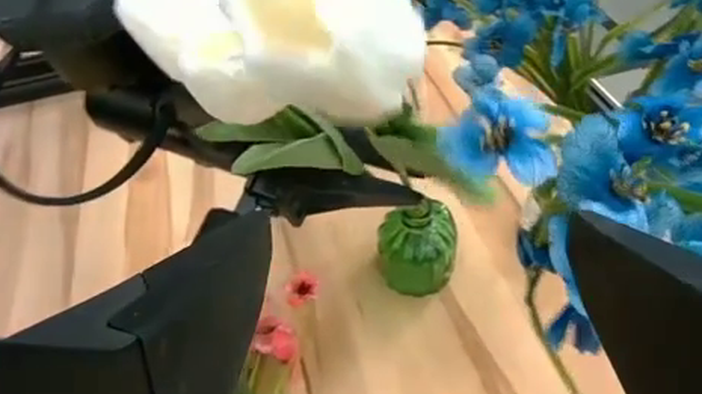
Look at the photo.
Relative to my gripper, is the white flower at 283,21 on the left or the right? -> left
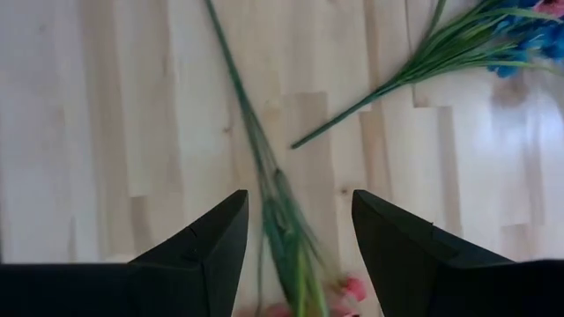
Relative to my gripper, is the green stem at 255,139 on the left or the right? -> left
